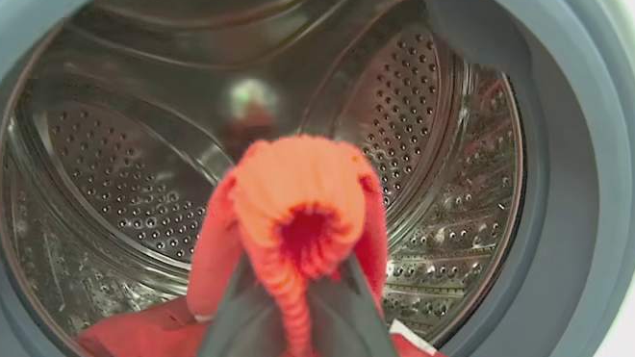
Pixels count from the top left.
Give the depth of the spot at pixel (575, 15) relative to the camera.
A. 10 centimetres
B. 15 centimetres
B

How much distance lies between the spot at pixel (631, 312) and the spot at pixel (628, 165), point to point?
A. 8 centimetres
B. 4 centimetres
A

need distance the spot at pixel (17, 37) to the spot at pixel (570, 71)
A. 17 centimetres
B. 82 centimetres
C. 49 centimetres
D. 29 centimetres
A

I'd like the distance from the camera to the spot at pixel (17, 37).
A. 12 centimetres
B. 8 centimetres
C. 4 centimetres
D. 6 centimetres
A

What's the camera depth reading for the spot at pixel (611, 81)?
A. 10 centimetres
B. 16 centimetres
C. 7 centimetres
B

